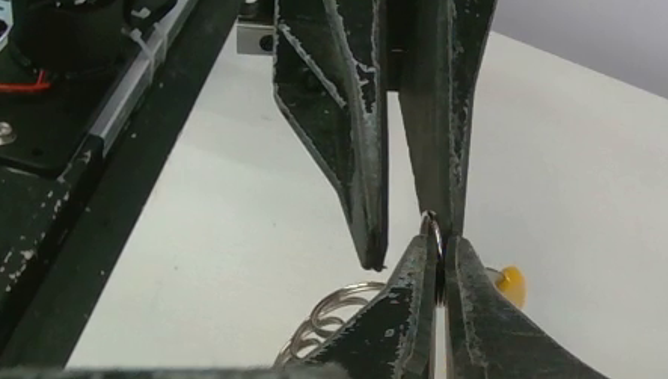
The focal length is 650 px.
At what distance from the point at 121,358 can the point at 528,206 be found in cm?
31.6

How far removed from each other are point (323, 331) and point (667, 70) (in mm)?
576

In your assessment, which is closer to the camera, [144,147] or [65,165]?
[65,165]

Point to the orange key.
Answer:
[507,284]

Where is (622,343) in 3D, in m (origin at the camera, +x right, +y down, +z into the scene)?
(0.210, 0.113, 0.448)

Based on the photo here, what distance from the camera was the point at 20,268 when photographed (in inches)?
14.92

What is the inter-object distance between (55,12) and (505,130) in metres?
0.356

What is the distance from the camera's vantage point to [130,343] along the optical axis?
1.209 ft

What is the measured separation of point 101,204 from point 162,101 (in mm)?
102

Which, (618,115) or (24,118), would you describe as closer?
(24,118)

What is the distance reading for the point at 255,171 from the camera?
464 millimetres

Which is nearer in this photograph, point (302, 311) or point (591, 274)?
point (302, 311)

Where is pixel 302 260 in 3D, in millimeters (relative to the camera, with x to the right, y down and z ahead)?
(-18, 45, 427)

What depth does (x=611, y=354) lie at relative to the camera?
17.33 inches

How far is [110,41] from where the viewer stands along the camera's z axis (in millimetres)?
452

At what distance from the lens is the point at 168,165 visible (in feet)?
1.479

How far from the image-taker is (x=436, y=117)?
15.4 centimetres

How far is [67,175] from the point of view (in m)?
0.422
